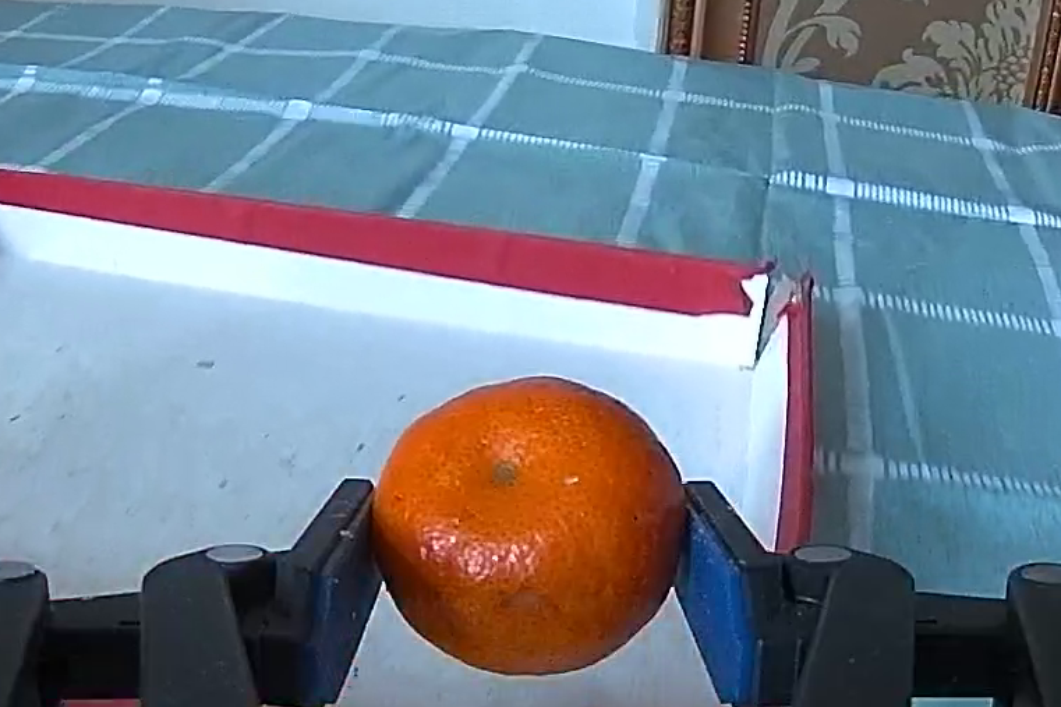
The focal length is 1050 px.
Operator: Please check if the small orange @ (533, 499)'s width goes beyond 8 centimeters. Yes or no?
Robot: No.
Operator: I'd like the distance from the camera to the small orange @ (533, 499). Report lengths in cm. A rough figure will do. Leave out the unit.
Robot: 12
